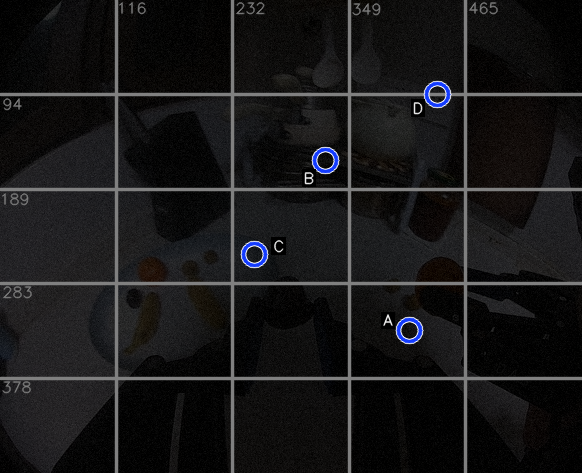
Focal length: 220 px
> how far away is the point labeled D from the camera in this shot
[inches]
13.5 inches
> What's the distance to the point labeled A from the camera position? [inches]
10.3 inches
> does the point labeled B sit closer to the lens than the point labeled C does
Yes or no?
no
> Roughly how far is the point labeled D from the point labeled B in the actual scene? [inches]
13.4 inches
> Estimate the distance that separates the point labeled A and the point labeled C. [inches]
10.3 inches
